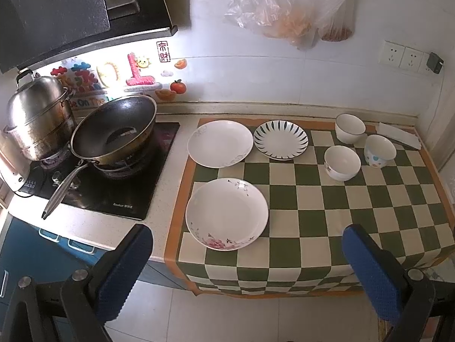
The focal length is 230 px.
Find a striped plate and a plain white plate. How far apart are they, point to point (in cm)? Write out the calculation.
Striped plate: at (281, 140), depth ≈ 74.2 cm
Plain white plate: at (220, 144), depth ≈ 73.4 cm
Gap across the image ≈ 19.8 cm
Depth gap = 74.2 − 73.4 = 0.8 cm
Distance = √(gap across the image² + depth gap²) = √(19.8² + 0.8²) = 19.8 cm
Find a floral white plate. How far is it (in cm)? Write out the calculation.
Position in the image: (226, 213)
Opposite edges: (185, 214), (268, 214)
Apparent size = 268 − 185 = 83 px
Physical size ≈ 20.1 cm
Depth = focal length × physical size / apparent size = 230 × 20.1 / 83 = 55.7 cm
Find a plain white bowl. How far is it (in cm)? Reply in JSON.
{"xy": [342, 162], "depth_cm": 64.7}
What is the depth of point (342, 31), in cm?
54.0
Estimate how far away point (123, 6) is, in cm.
47.0
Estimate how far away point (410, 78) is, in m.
0.654
